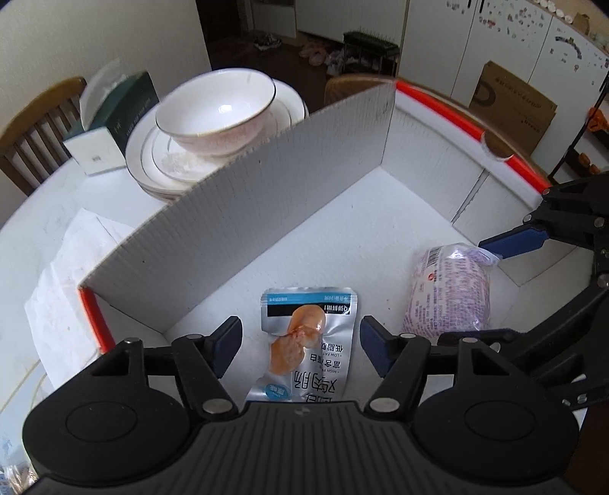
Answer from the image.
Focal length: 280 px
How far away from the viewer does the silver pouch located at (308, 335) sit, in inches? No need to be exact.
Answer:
Somewhere near 8 inches.
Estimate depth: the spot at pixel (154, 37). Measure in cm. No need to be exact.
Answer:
About 71 centimeters from the camera.
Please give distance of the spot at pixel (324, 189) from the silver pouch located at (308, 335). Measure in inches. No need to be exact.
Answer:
Around 5 inches.
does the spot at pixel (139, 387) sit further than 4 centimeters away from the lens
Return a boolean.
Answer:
True
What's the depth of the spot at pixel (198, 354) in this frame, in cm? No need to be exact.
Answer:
9 centimeters, roughly.
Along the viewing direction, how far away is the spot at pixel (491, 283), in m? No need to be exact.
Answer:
I'd estimate 0.23 meters.
